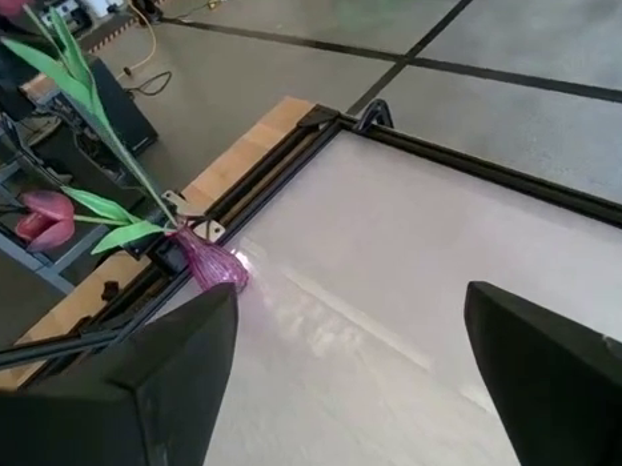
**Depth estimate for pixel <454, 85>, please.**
2034 millimeters

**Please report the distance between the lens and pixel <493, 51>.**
2097 millimeters

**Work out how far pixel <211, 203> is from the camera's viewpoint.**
769 millimeters

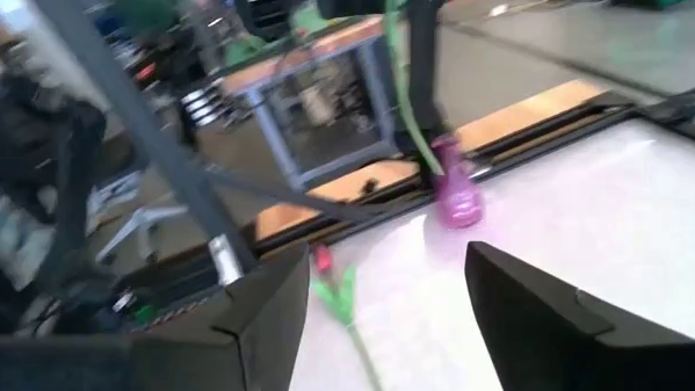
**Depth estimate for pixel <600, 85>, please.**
2210 millimeters

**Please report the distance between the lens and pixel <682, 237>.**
450 millimeters

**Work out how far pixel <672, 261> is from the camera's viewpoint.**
432 millimeters

